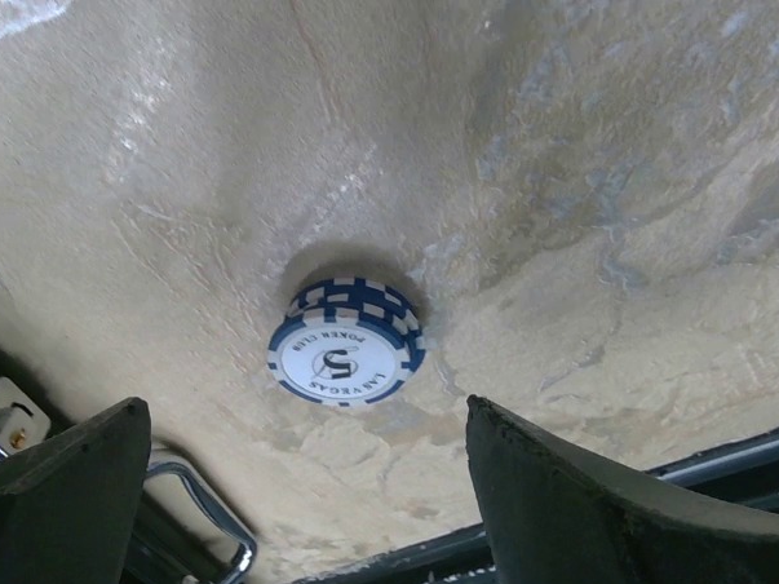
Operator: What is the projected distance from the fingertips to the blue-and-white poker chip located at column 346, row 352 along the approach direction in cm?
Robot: I'd say 1.5 cm.
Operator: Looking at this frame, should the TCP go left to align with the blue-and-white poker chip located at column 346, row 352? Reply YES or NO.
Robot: NO.
